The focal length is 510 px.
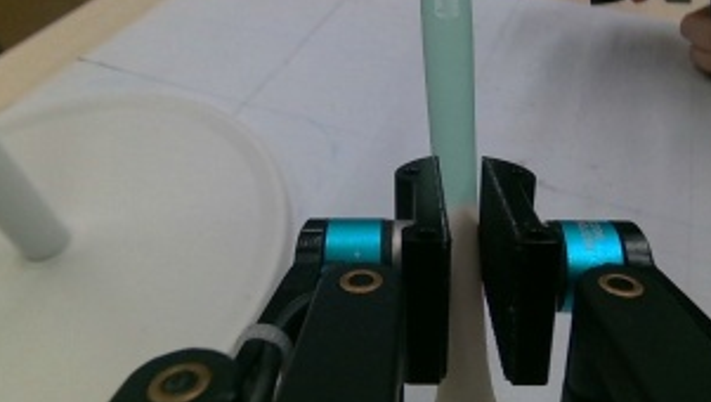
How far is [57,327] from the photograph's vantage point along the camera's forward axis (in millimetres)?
213

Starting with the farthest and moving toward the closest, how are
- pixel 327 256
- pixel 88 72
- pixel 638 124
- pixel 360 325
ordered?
pixel 88 72 → pixel 638 124 → pixel 327 256 → pixel 360 325

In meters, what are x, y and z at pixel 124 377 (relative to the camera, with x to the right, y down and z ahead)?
(-0.083, 0.063, 0.198)

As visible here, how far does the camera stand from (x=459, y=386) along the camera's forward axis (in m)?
0.084

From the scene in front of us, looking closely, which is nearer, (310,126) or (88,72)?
(310,126)

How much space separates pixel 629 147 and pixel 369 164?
0.144 metres

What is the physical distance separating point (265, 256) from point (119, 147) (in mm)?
110

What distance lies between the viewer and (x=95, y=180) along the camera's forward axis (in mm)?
264

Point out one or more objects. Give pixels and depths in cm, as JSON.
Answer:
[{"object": "green handle", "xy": [447, 48], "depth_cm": 11.5}]

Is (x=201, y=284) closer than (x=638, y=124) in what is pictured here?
Yes

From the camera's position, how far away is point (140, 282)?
22.4 centimetres

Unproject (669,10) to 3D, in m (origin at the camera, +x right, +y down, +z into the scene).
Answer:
(0.237, -0.143, 0.356)

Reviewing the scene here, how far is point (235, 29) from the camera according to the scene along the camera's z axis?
1.215ft

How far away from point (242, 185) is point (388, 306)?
0.658ft

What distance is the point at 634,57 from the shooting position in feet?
1.048

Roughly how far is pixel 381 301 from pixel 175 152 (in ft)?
0.760

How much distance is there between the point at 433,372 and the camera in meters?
0.081

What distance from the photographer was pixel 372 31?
0.359 metres
